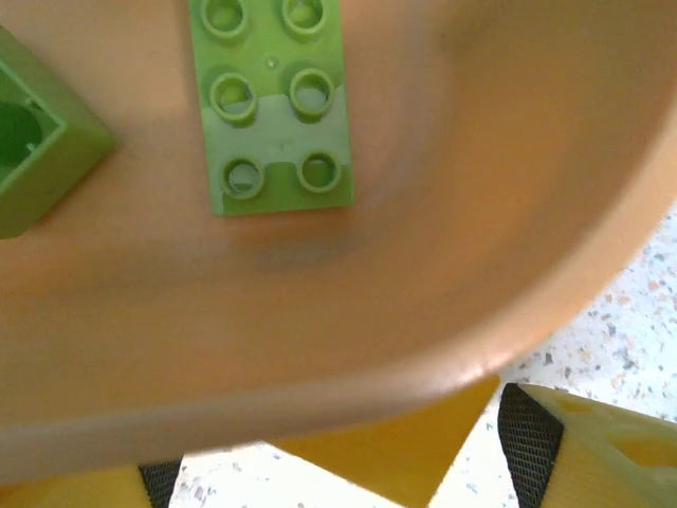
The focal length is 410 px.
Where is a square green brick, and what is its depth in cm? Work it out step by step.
Position in the image: (269, 55)
Edge pixels: (201, 109), (345, 96)
Apparent size = √((345 − 201)² + (109 − 96)²) = 145 px
True size ≈ 3.1 cm
Distance from the camera = focal length × true size ÷ apparent size = 410 × 3.1 ÷ 145 = 8.8 cm
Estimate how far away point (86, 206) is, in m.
0.094
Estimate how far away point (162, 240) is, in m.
0.096
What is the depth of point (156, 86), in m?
0.094
